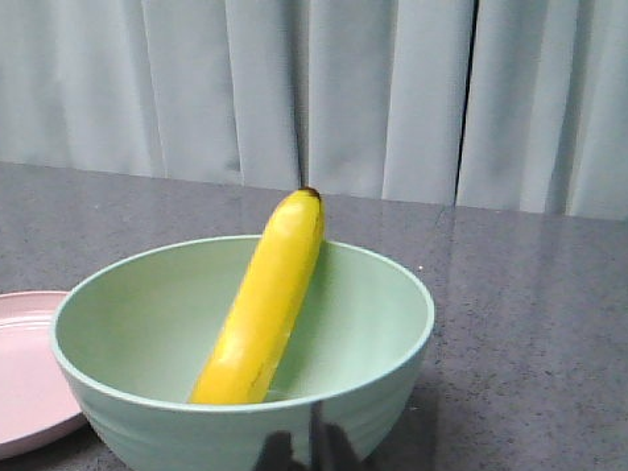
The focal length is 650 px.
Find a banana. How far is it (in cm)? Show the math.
Position in the image: (238, 372)
Edges: (239, 290), (297, 315)
Span in pixels = sqrt((297 - 239)^2 + (315 - 290)^2) = 63 px
Real span ≈ 3.9 cm
Depth = focal length * real span / span in pixels = 650 * 3.9 / 63 = 40.2 cm
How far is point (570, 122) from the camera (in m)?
0.730
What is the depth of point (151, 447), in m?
0.279
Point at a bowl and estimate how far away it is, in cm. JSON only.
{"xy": [135, 330], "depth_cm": 40.5}
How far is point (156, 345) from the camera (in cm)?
41.5
